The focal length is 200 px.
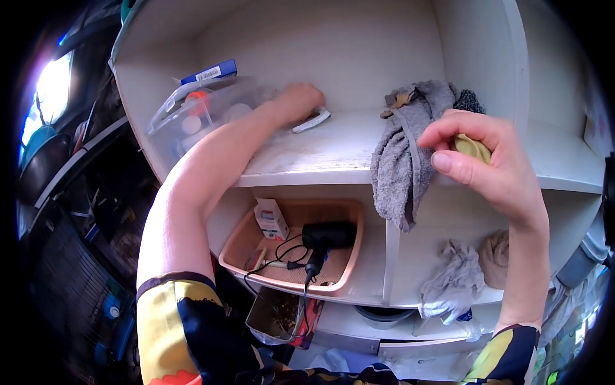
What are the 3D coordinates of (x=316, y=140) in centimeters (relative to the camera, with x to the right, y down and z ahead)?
(-0.3, -9.2, 29.2)

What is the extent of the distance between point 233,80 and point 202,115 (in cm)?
10.7

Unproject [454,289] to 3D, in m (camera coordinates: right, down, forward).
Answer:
(0.321, 0.208, 0.348)

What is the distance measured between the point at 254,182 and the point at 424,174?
7.90 inches

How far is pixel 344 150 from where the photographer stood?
24.2 centimetres

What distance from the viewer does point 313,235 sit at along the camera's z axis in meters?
0.549

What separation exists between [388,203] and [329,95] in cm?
34.5

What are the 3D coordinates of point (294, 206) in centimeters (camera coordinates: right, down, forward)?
(-7.9, 1.8, 64.6)

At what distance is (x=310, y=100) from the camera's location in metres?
0.336

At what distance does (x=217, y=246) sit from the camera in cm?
50.4

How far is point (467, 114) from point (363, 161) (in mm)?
122

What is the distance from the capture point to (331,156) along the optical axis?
0.236m

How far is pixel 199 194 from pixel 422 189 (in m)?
0.231

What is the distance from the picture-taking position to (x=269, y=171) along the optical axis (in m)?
0.244

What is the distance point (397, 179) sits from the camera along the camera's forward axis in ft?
0.551

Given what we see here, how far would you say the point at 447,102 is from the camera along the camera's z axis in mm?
175

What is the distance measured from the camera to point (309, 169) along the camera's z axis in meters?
0.223
